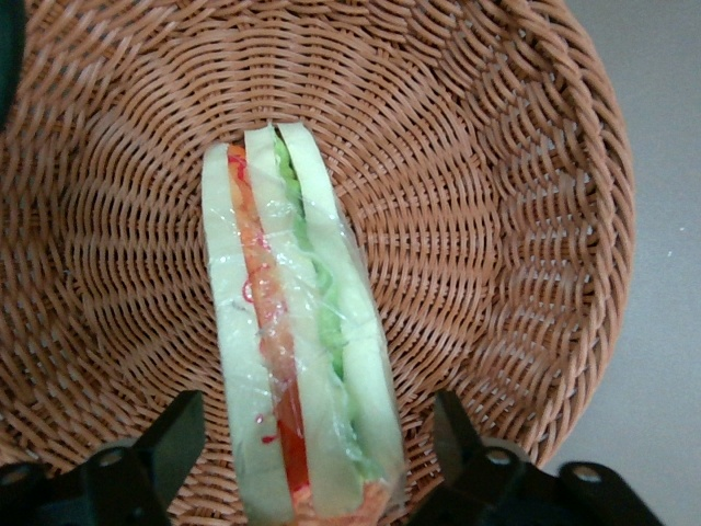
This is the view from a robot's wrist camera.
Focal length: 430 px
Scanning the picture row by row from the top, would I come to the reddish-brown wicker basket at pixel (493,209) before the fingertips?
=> yes
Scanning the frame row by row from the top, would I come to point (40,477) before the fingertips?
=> no
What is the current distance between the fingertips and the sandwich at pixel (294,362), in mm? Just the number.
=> 52
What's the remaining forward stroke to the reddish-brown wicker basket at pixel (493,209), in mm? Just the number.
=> 54
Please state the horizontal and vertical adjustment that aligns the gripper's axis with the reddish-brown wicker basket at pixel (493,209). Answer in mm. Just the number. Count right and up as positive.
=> 80, 73
